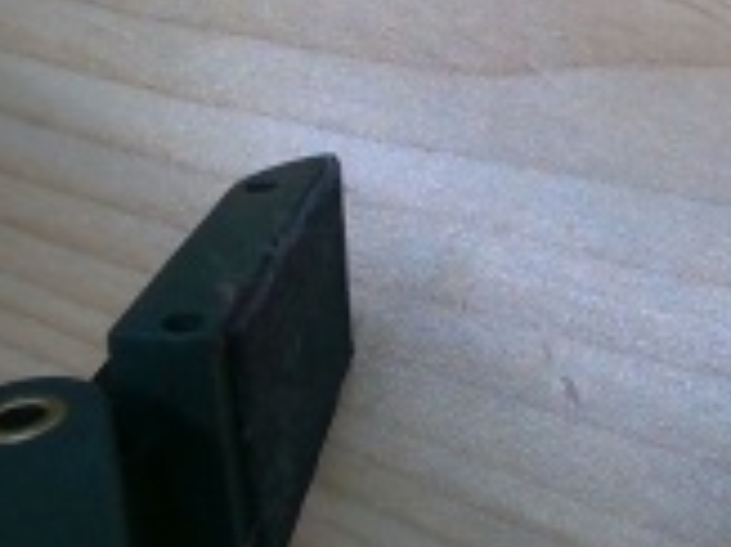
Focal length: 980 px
Does the spot at pixel [670, 60] sit beyond the 6 centimetres mark from the camera? Yes or no?
Yes.
How far does the spot at pixel [670, 78] sit from the spot at pixel [670, 60]?
0.3 centimetres.
am i right that the spot at pixel [316, 24] is further from camera than the spot at pixel [414, 490]
Yes or no?
Yes.
What's the distance to the spot at pixel [589, 334] from the camera position?
10.7 centimetres.
